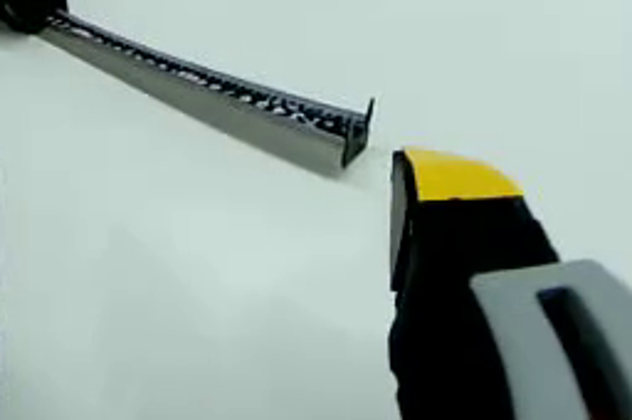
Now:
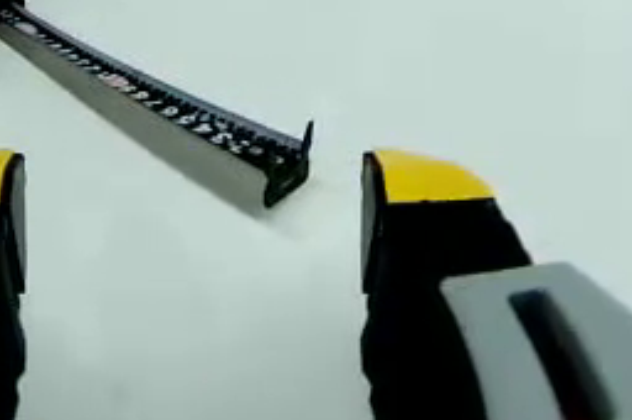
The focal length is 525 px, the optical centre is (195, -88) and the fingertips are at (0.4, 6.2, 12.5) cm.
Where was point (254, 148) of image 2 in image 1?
[326, 123]
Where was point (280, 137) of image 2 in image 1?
[345, 112]
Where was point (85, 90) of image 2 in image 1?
[153, 85]
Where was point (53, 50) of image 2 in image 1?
[112, 52]
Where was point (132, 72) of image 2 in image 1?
[199, 69]
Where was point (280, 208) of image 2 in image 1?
[353, 171]
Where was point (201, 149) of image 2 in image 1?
[276, 128]
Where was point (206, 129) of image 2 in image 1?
[280, 111]
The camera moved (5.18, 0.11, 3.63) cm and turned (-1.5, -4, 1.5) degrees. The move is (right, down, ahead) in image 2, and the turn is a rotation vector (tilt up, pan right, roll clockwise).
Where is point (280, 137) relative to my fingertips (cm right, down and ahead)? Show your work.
Same point in image 1: (345, 112)
Lens distortion: too large to triangulate
Depth ≈ 16.7 cm
Right of the camera ≈ 2.9 cm
Down from the camera ≈ 7.7 cm
Offset = (right, down, depth) - fingertips = (2.9, 7.7, 16.7) - (0.4, 6.2, 12.5) = (2.5, 1.5, 4.2) cm
If I closed now, would that point be between the fingertips? no
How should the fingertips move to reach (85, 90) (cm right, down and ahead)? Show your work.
Same point in image 1: (153, 85)
Lens distortion: small
Without the rotation = (153, 85) rotated by (1.5, 4, -1.5) degrees = (194, 70)
Shift in x = 194 - 85 = 109 px
Pixels from centre = 194 - 195 = -1 px
Depth = (focal length * move right - pixels from centre * move ahead) / shift = (525 * 5.18 - (-1) * 3.63) / 109 = (2719.5 - (-3.63)) / 109 = 2723.13 / 109 = 25.0 cm
Right of the camera ≈ -5.6 cm
Down from the camera ≈ 8.9 cm
Offset = (right, down, depth) - fingertips = (-5.6, 8.9, 25.0) - (0.4, 6.2, 12.5) = (-6.0, 2.7, 12.5) cm
If I closed now, would that point be between the fingertips? no
